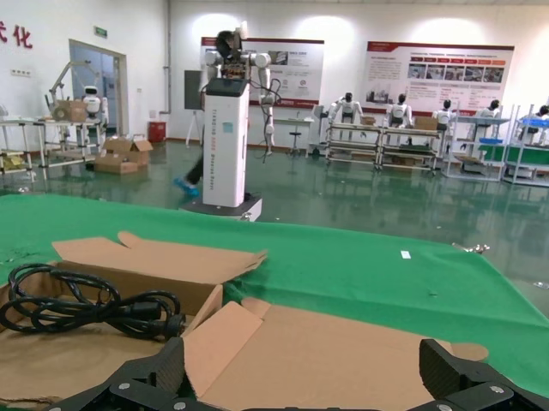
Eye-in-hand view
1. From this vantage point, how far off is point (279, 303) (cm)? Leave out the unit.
50.5
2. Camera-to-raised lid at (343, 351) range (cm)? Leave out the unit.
39.7
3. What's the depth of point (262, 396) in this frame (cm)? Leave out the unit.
31.8
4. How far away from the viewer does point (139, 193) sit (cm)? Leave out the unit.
385.0
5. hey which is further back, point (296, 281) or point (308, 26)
point (308, 26)
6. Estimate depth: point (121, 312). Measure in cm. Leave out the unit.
40.5
